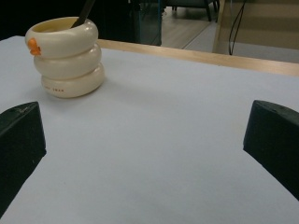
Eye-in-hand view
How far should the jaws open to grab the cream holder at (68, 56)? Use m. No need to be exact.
0.10 m
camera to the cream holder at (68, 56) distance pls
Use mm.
275 mm
